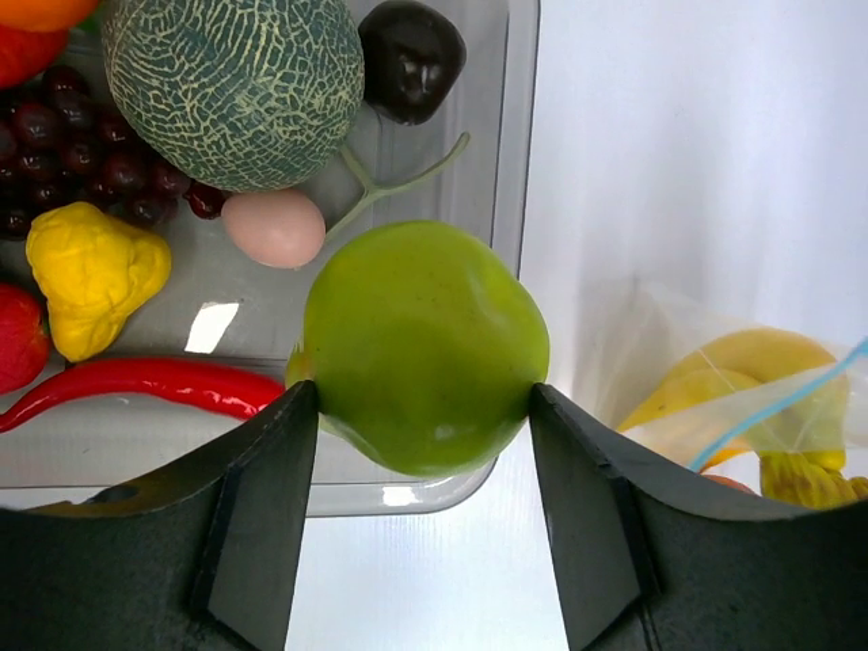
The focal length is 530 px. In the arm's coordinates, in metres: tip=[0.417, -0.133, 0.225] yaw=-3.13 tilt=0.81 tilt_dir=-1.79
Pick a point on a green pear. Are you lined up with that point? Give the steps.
Green pear: at (423, 346)
Going straight down, the gripper lands at: (429, 398)
Gap right in the image: about -0.005 m
Gap up in the image: about 0.016 m
Image right, in the arm's axes = (cos(yaw), sin(yaw)) = (cos(-3.13), sin(-3.13)) = (-1.000, -0.012)
Image up, in the arm's axes = (-sin(yaw), cos(yaw)) = (0.012, -1.000)
Move = gap right * image right + gap up * image up = -0.005 * (-1.000, -0.012) + 0.016 * (0.012, -1.000) = (0.005, -0.016) m
New position = tip + move = (0.417, -0.133) + (0.005, -0.016) = (0.422, -0.149) m
Length of the move = sqrt(0.005^2 + (-0.016)^2) = 0.017 m
Lined up (within 0.02 m)? 0.017 < 0.02, so yes
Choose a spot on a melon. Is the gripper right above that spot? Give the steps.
Melon: at (242, 88)
Going straight down, the gripper lands at: (429, 398)
Gap right in the image: about -0.059 m
Gap up in the image: about 0.111 m
Image right, in the arm's axes = (cos(yaw), sin(yaw)) = (cos(-3.13), sin(-3.13)) = (-1.000, -0.012)
Image up, in the arm's axes = (-sin(yaw), cos(yaw)) = (0.012, -1.000)
Move = gap right * image right + gap up * image up = -0.059 * (-1.000, -0.012) + 0.111 * (0.012, -1.000) = (0.060, -0.110) m
New position = tip + move = (0.417, -0.133) + (0.060, -0.110) = (0.477, -0.243) m
Length of the move = sqrt(0.060^2 + (-0.110)^2) = 0.125 m
Lined up (within 0.02 m)? 0.125 >= 0.02, so no
